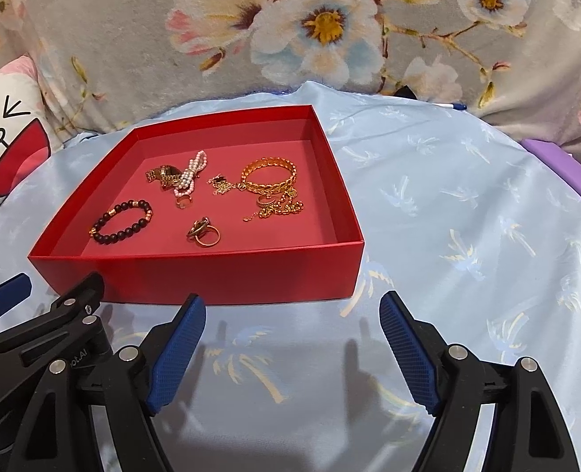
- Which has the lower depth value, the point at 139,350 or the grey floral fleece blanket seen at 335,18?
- The point at 139,350, it seems.
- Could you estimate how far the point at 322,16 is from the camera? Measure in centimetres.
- Roughly 32.4 cm.
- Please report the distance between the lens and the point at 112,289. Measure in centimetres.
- Somewhere near 15.7 cm.
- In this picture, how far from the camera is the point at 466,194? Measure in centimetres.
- I'd say 25.1 cm.
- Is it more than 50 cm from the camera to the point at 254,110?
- Nope.
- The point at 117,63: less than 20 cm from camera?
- Nope.
